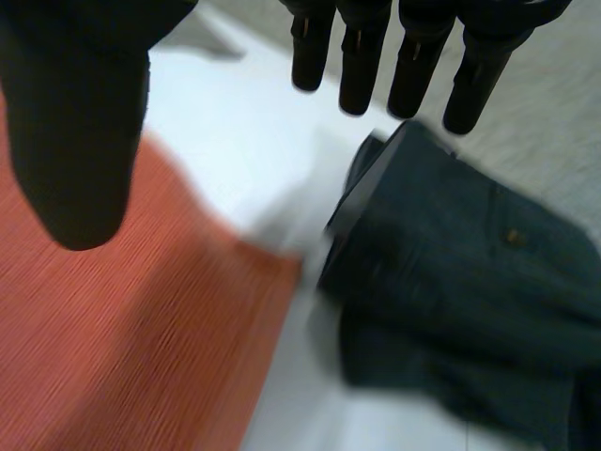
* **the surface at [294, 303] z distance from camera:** 222 mm
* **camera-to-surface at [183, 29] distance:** 436 mm
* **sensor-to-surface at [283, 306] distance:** 225 mm
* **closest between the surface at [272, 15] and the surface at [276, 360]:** the surface at [276, 360]
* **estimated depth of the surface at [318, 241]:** 295 mm
